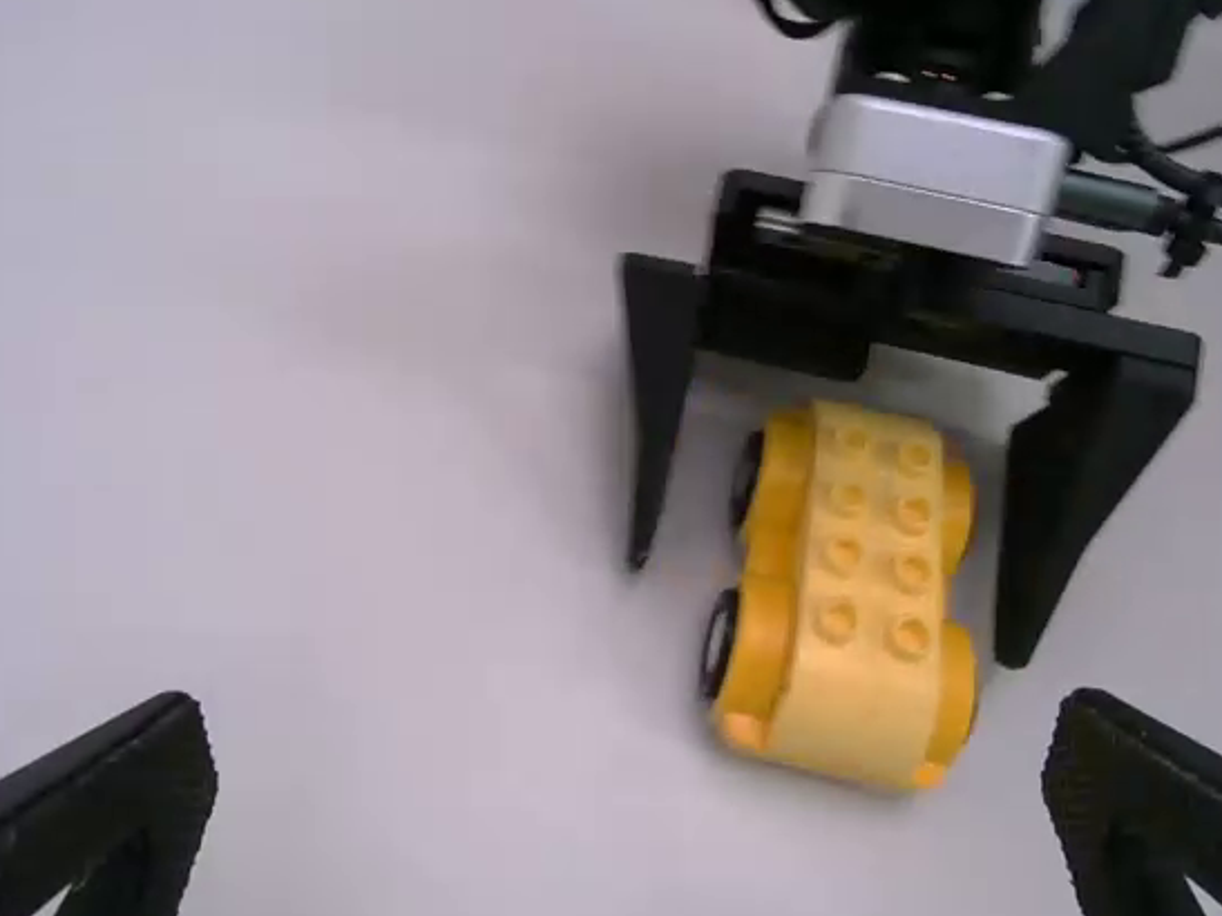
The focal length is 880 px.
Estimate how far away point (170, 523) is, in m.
0.225
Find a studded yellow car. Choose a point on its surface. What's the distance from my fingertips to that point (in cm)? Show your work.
Where the fingertips would meet: pixel (635, 738), depth: about 9.5 cm
Studded yellow car: pixel (861, 581), depth: about 19.7 cm
Ahead = object depth - fingertip depth = 19.7 - 9.5 = 10.2 cm
Right of the fingertips: about 5.1 cm
Down from the fingertips: about 0.2 cm
Straight-line distance = sqrt(ahead^2 + right^2 + down^2) = sqrt(10.2^2 + 5.1^2 + 0.2^2) = 11.4 cm
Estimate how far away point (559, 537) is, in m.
0.237
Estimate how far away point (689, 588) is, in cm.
23.4
